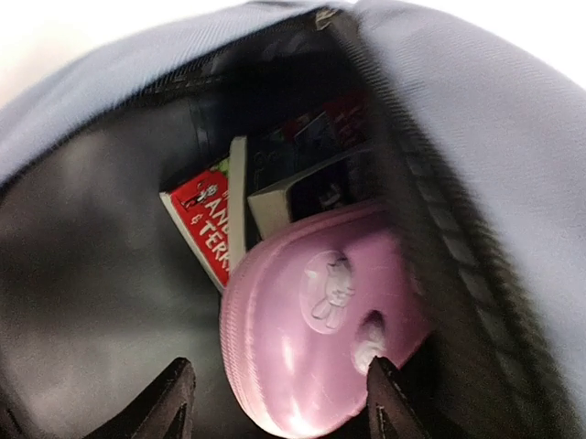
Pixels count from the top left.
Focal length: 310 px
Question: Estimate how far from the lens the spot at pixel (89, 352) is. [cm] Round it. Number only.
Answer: 15

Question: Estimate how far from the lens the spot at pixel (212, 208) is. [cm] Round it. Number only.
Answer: 17

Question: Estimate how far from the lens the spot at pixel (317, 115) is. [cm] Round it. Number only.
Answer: 22

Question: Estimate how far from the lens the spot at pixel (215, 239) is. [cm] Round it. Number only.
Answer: 18

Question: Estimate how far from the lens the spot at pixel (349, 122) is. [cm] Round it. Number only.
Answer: 24

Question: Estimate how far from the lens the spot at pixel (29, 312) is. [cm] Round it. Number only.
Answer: 13

